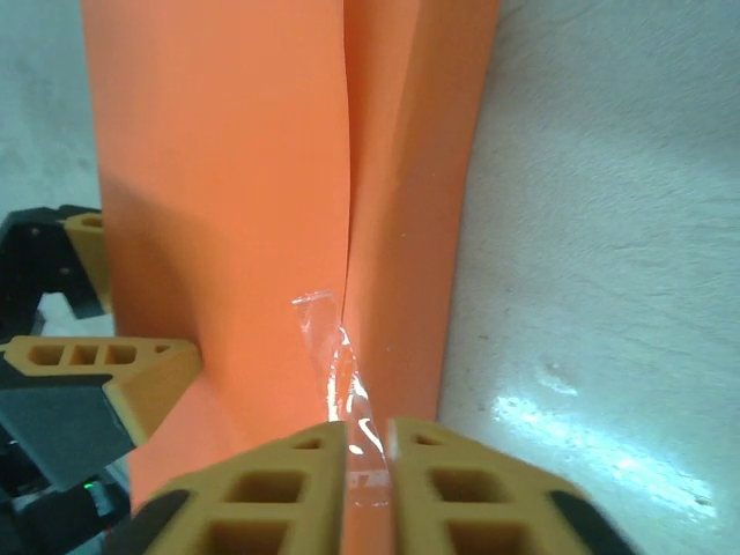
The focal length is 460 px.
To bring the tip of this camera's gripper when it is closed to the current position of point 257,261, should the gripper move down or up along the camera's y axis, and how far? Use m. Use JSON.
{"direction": "up", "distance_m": 0.038}

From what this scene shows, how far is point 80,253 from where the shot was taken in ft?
0.77

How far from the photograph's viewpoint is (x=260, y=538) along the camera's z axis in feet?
0.20

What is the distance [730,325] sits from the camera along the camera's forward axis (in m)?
0.13

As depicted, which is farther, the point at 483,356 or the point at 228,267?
the point at 483,356

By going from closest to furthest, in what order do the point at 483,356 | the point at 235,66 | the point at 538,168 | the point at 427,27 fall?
the point at 427,27 → the point at 235,66 → the point at 538,168 → the point at 483,356

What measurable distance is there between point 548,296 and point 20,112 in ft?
1.62

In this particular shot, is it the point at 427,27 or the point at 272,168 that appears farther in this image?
the point at 272,168

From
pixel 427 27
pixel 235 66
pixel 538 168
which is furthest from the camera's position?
pixel 538 168

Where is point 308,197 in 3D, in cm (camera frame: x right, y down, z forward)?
(-1.6, -2.1, 12.6)

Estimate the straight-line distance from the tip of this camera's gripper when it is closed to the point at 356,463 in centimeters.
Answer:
5.8

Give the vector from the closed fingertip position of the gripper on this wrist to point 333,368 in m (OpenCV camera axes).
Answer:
(-0.011, -0.006, 0.042)

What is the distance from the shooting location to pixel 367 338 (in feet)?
0.43

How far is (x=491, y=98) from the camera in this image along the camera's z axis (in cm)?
16.1

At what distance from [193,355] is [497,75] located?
6.18 inches

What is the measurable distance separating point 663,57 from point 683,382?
98 mm

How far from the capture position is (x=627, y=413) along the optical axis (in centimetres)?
15.5

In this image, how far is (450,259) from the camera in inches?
6.69

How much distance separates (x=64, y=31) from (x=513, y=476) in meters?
0.42

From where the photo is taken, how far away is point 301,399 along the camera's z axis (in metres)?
0.15

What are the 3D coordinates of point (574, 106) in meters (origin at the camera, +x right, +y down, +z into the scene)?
(0.066, -0.054, 0.145)

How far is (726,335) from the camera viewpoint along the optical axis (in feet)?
0.44

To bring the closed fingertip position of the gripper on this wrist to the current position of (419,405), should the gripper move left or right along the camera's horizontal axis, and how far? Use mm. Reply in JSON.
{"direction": "right", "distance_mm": 19}

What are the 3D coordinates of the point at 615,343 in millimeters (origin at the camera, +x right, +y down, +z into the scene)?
(84, 23, 153)

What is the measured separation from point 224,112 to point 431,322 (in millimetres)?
99

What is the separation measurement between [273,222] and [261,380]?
0.195 ft

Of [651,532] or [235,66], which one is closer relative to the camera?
[235,66]
